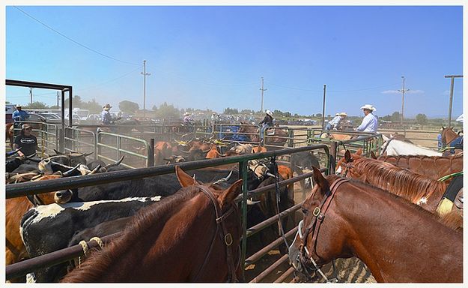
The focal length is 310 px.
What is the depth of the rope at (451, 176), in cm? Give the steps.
Edges: (437, 179), (463, 173)
Actual span ≈ 23.7 cm
Apparent span = √((463 - 437)² + (179 - 173)²) = 27 px
Distance = focal length × actual span / apparent span = 310 × 23.7 / 27 = 272.1 cm
